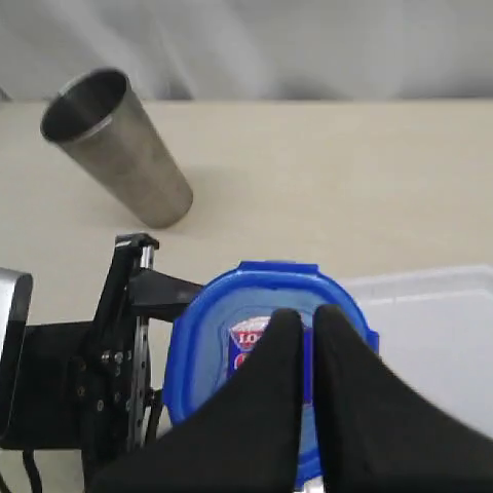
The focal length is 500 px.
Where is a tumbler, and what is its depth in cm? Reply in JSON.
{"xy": [118, 149], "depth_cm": 45.6}
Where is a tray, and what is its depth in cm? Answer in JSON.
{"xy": [452, 350], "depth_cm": 38.3}
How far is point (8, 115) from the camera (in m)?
0.804
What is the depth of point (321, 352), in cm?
9.4
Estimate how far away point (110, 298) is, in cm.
25.9
